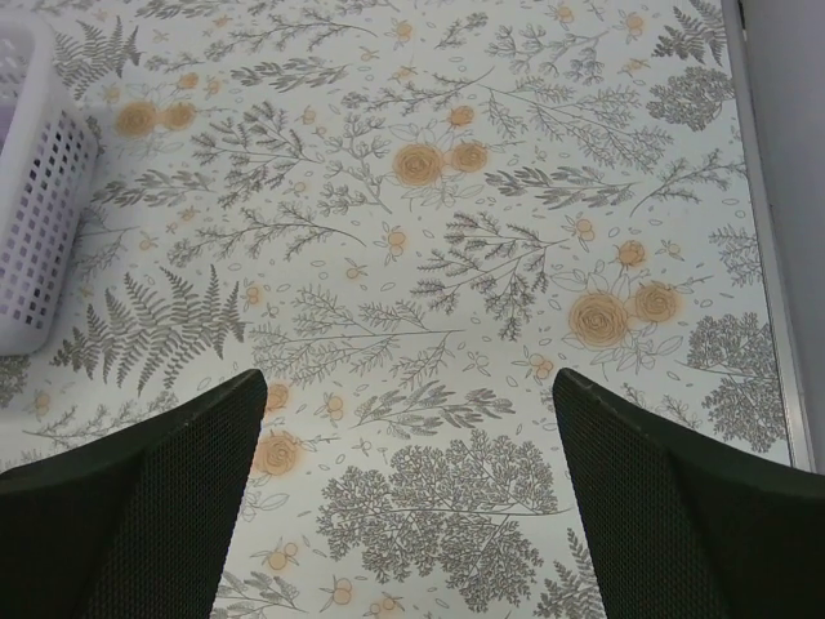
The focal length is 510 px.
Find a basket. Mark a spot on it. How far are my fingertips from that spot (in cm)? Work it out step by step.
Where the fingertips would meet: at (408, 380), depth ≈ 14.9 cm
Basket: at (49, 147), depth ≈ 36.2 cm
Ahead = object depth − fingertip depth = 36.2 − 14.9 = 21.3 cm
Right of the fingertips ≈ -26.1 cm
Down from the fingertips ≈ -14.0 cm
Straight-line distance = √(ahead² + right² + down²) = √(21.3² + (-26.1)² + (-14.0)²) = 36.5 cm
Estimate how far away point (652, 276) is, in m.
0.353
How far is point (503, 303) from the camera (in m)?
0.360
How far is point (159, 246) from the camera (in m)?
0.407
